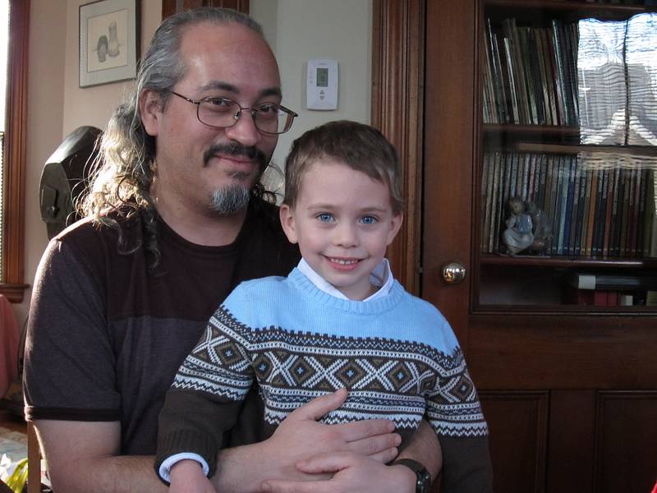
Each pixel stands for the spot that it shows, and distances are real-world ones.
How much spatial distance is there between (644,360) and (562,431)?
0.35 m

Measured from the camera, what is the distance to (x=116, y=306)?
4.47ft

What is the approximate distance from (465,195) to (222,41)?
1.15 meters

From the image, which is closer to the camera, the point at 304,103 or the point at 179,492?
the point at 179,492

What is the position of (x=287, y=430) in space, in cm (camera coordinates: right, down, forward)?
(-6, 28, 119)

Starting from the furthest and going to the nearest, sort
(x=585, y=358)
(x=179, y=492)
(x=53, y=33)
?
(x=53, y=33)
(x=585, y=358)
(x=179, y=492)

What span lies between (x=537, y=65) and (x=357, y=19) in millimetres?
595

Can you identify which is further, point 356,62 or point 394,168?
point 356,62

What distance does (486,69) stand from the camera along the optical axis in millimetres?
2445

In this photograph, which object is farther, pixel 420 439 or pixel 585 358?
pixel 585 358

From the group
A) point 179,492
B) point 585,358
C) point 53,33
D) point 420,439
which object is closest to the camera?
point 179,492

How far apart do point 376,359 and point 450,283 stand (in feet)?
4.08

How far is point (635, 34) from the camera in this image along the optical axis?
246 cm

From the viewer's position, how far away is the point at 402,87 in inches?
95.8

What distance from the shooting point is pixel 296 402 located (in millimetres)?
1228

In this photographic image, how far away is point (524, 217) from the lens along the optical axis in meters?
2.46

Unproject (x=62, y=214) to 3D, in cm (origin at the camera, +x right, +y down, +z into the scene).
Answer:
(-123, -15, 359)

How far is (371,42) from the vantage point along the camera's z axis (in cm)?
251

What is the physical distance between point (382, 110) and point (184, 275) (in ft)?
3.93

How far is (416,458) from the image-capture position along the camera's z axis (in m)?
1.27

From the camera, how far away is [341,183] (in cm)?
122

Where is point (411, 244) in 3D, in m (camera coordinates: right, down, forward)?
(0.26, -0.01, 2.44)

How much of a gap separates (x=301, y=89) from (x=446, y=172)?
1.81 ft
